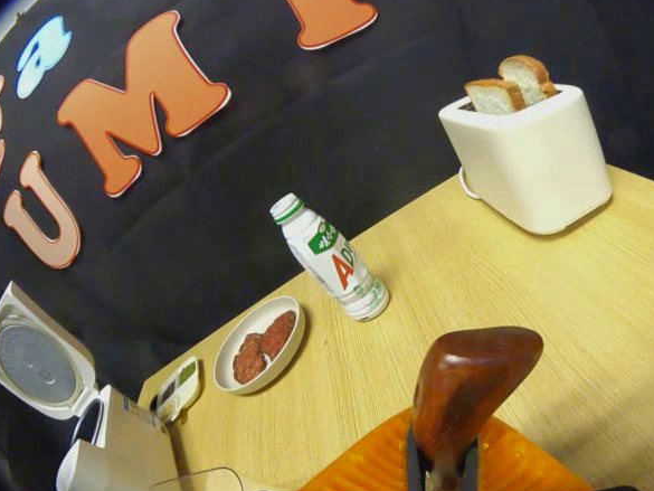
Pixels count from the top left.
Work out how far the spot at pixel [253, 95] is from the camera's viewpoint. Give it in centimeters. 62.8cm
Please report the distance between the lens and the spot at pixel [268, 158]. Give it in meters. 0.688m
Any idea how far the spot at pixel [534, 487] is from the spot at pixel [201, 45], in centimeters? 78.9cm
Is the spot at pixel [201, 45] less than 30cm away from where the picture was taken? No
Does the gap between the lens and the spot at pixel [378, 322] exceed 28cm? Yes
